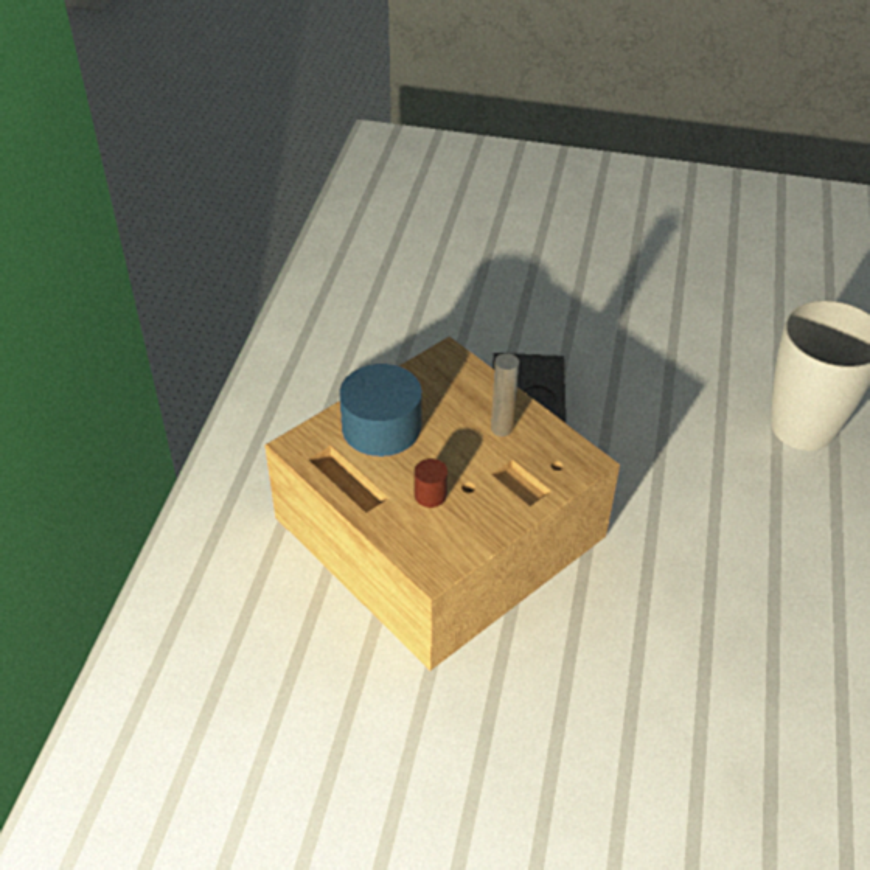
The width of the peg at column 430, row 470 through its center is 20 millimeters.
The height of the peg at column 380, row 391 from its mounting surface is 31 millimeters.
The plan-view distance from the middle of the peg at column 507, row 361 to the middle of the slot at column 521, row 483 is 46 millimeters.
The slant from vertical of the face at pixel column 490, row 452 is 90°.
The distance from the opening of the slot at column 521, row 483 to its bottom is 6 millimeters.
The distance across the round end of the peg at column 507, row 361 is 14 millimeters.
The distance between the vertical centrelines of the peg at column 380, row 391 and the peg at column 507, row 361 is 76 millimeters.
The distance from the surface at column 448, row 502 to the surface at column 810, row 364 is 260 millimeters.
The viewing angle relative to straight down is 43°.
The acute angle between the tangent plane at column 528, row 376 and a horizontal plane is 0°.
